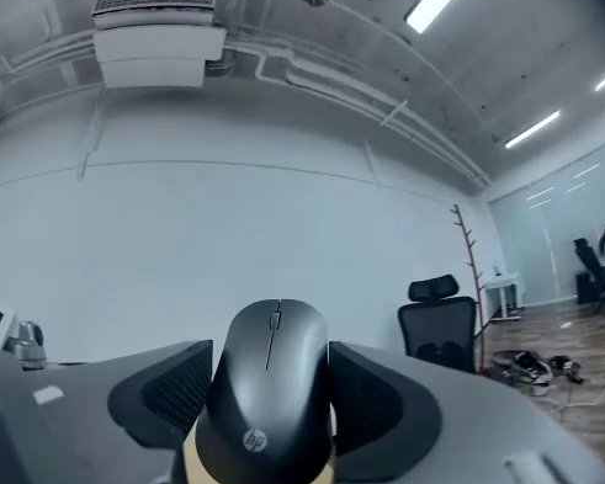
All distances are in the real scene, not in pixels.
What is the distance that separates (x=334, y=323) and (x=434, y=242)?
64.65 inches

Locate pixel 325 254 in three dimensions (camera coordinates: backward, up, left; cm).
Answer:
(-130.2, -8.5, -16.4)

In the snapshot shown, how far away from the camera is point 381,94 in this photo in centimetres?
141.8

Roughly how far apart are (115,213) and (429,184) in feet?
11.144

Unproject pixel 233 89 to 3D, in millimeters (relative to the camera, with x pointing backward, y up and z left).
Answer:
(-1505, 1550, 627)

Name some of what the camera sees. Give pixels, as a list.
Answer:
- dark grey computer mouse [274, 398]

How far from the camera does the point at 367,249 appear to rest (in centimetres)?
148.6

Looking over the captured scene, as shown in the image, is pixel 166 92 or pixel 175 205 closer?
pixel 175 205

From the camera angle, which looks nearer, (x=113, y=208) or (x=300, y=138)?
(x=113, y=208)

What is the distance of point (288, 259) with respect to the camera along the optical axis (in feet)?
3.848

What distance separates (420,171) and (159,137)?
3.041 metres

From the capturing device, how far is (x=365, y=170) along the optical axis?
1826mm

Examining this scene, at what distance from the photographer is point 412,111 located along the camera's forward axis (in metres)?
1.601

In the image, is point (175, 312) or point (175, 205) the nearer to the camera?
point (175, 312)

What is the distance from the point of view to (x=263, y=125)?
58.20 inches

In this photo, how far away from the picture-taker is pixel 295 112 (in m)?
1.715

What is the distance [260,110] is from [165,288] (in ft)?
5.583

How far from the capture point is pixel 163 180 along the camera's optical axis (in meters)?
0.979
